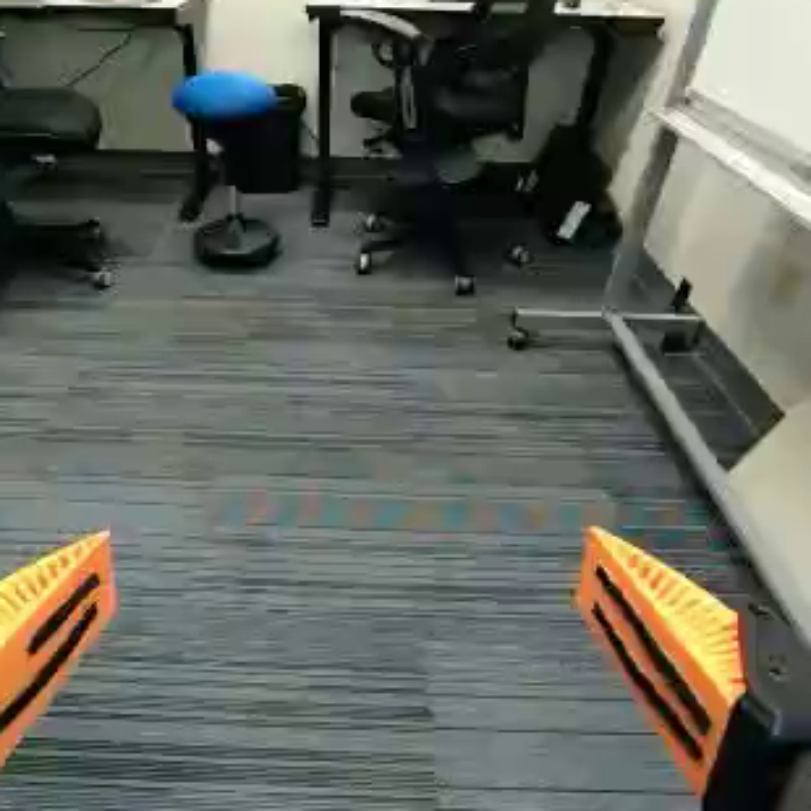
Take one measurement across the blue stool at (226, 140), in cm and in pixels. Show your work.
Actual size ≈ 61.0 cm
Opposite edges: (226, 71), (226, 268)
Size in the image = 268 − 71 = 197 px
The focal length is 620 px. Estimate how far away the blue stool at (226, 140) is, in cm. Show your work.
Distance from the camera = focal length × actual size ÷ size in the image = 620 × 61.0 ÷ 197 = 192.0 cm
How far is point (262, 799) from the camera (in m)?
0.910
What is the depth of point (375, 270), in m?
2.246
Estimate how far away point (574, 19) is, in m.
2.141
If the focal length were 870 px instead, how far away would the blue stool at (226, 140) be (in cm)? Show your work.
Distance from the camera = focal length × actual size ÷ size in the image = 870 × 61.0 ÷ 197 = 269.4 cm
